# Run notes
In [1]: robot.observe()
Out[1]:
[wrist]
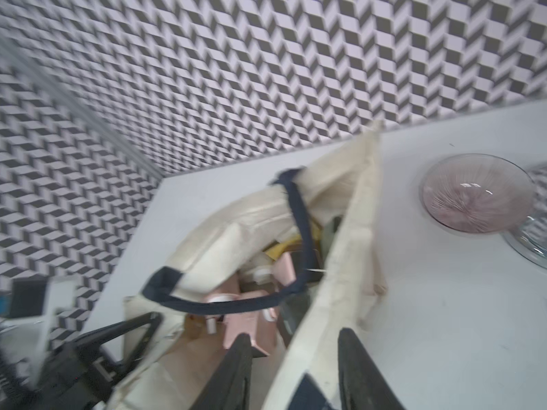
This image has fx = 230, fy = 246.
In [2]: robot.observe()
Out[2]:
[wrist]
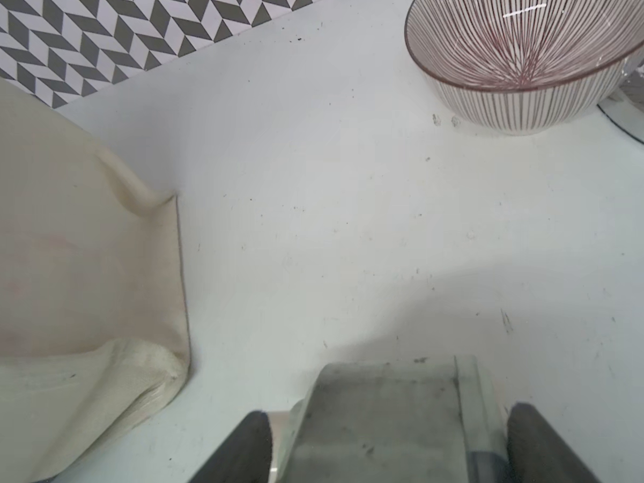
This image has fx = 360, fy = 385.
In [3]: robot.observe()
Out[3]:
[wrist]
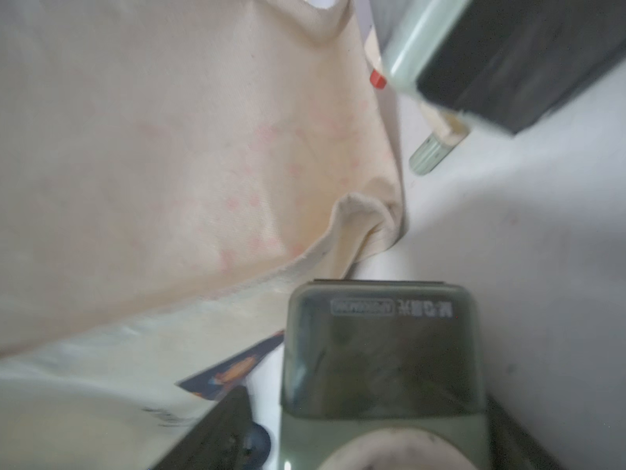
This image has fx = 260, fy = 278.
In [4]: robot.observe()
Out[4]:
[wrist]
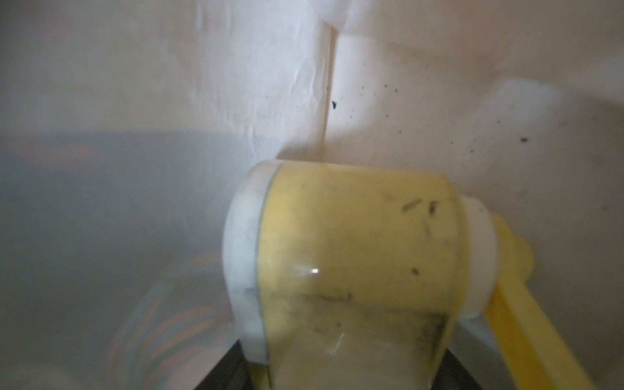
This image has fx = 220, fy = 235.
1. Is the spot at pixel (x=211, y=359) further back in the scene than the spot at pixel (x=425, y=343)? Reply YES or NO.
YES
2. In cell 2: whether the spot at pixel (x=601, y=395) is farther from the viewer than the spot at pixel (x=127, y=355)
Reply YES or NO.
NO
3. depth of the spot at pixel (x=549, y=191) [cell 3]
That's 6.9 cm.
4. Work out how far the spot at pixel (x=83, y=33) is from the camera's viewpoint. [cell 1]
Around 45.9 cm.
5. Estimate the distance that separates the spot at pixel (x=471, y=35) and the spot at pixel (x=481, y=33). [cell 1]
The distance is about 1.2 cm.
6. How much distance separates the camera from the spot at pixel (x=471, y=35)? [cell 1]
35.3 cm from the camera.
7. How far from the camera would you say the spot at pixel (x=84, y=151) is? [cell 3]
The depth is 11.5 cm.
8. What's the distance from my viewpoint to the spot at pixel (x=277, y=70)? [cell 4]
Looks like 7.6 cm.
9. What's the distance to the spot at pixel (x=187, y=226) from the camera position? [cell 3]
Roughly 12.3 cm.
